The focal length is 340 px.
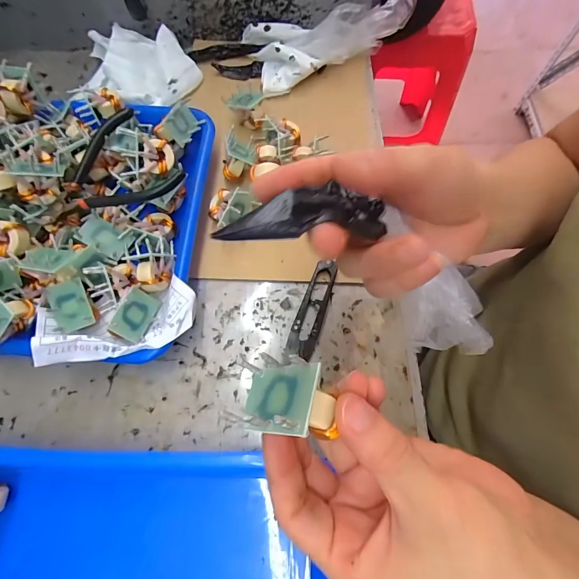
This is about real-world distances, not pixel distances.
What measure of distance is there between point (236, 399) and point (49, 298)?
0.17 metres

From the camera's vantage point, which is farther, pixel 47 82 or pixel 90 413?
pixel 47 82

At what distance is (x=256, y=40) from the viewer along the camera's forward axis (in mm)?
385

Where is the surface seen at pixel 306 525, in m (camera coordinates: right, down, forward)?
(0.007, 0.097, 0.141)

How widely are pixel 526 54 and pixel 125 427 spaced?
1.75 metres

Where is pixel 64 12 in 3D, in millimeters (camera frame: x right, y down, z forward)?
(-243, -299, 372)

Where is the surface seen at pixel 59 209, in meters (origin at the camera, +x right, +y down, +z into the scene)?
(-0.184, -0.064, 0.275)

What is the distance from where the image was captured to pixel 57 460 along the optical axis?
23.0 cm

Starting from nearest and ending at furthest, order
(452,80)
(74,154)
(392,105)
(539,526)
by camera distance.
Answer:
(539,526) → (74,154) → (452,80) → (392,105)

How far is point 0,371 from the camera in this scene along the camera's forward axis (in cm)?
28.2

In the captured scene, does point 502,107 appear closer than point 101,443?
No

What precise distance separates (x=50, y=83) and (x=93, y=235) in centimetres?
24.5

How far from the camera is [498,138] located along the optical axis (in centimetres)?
123.2

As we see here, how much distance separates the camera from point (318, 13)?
0.38 meters

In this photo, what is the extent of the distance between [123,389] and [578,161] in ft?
1.30

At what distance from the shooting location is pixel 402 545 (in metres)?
0.13

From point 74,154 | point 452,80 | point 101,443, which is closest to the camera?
point 101,443

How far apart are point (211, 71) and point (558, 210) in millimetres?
369

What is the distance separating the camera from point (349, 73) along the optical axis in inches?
15.44

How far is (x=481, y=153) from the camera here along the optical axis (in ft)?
3.96

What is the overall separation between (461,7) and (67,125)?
0.94 m

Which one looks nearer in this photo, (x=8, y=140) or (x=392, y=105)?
(x=8, y=140)

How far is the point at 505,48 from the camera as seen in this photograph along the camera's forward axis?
1319 millimetres
